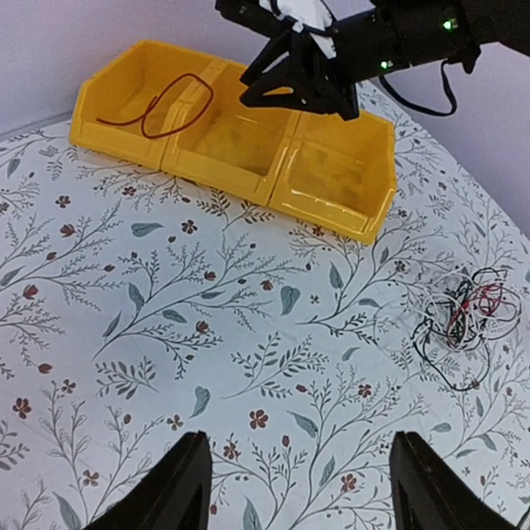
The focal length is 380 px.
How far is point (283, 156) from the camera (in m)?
0.370
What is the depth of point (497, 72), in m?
0.548
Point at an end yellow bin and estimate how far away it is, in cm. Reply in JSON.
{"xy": [337, 182], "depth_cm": 47.7}
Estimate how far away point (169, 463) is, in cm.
7.5
